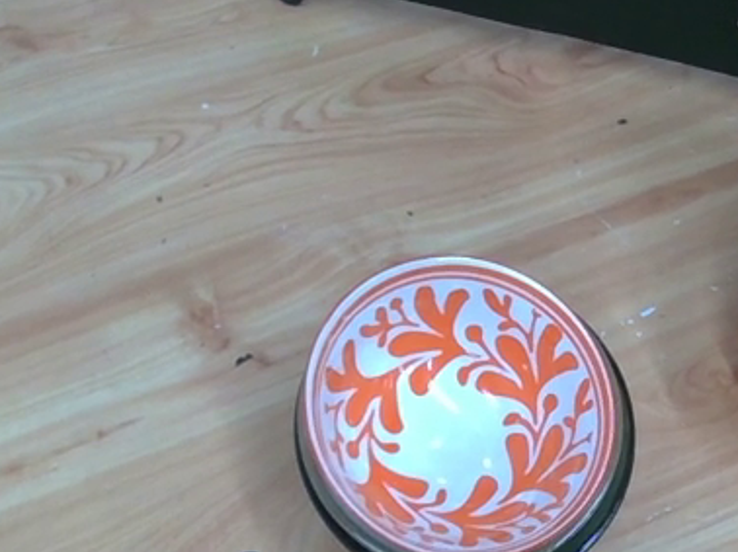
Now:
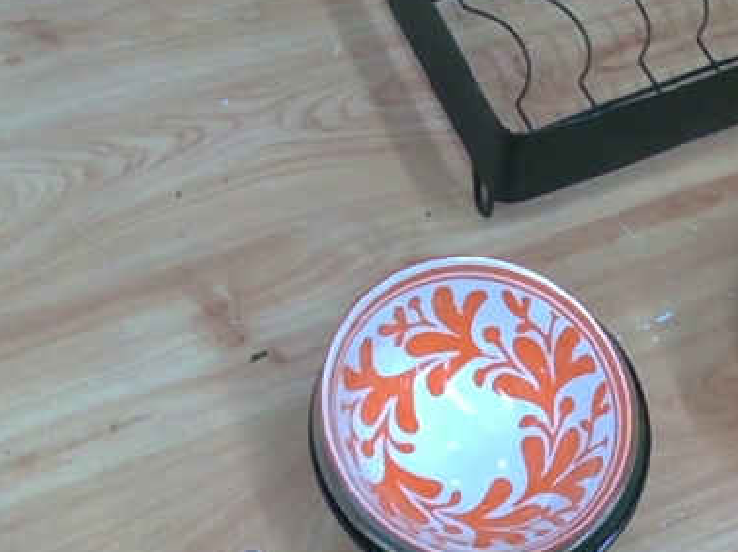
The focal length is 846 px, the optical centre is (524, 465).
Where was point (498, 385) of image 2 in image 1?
[482, 383]
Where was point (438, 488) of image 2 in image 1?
[423, 487]
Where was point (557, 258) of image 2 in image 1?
[540, 255]
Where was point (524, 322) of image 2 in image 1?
[506, 320]
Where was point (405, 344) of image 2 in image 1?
[387, 344]
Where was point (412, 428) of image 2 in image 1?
[397, 427]
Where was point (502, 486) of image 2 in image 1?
[488, 484]
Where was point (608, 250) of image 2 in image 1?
[590, 246]
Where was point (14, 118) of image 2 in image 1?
out of view
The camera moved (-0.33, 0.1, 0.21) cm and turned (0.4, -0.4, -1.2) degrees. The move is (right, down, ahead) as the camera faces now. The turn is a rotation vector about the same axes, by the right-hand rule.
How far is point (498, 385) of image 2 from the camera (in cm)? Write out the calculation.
In image 1: (482, 383)
Lens distortion: small
Without the rotation = (482, 383) rotated by (-0.4, 0.4, 1.2) degrees = (490, 388)
Disparity in x = 490 - 498 = -8 px, too small to triangulate
Depth ≈ 34.9 cm
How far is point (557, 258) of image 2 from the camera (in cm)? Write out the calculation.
In image 1: (540, 255)
Lens distortion: small
Without the rotation = (540, 255) rotated by (-0.4, 0.4, 1.2) degrees = (550, 262)
Disparity in x = 550 - 557 = -7 px, too small to triangulate
Depth ≈ 41.7 cm
